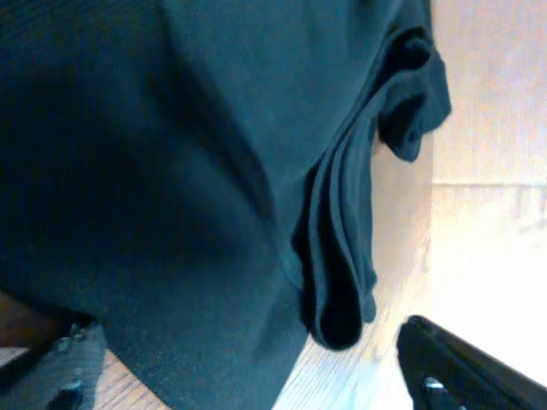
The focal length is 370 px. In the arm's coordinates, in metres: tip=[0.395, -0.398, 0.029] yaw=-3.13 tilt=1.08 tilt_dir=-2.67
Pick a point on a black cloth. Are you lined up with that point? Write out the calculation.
Black cloth: pixel (128, 141)
Going straight down, the gripper lands at: (153, 312)
Gap right in the picture ≈ -0.010 m
Gap up in the picture ≈ 0.050 m
Picture right, in the arm's axes = (cos(yaw), sin(yaw)) = (cos(-3.13), sin(-3.13)) = (-1.000, -0.012)
Picture up, in the arm's axes = (-sin(yaw), cos(yaw)) = (0.012, -1.000)
Move = gap right × picture right + gap up × picture up = -0.010 × (-1.000, -0.012) + 0.050 × (0.012, -1.000) = (0.011, -0.050) m
New position = tip + move = (0.395, -0.398) + (0.011, -0.050) = (0.406, -0.448) m
Distance to move = √(0.011² + (-0.050)²) = 0.051 m
Lined up (within 0.02 m)? 0.051 ≥ 0.02, so no
